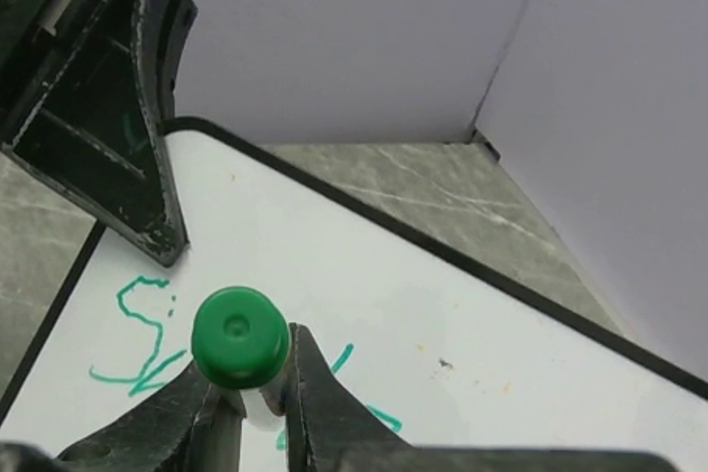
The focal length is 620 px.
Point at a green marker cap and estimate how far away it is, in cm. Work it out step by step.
Location: (240, 331)
Endpoints: (240, 287), (240, 388)
Size in the image = 388 - 287 = 101 px
Real size ~ 1.5 cm
Distance = focal length * real size / size in the image = 620 * 1.5 / 101 = 9.2 cm
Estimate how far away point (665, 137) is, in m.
0.54
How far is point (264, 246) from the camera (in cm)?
25.4
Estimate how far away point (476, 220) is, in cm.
64.1
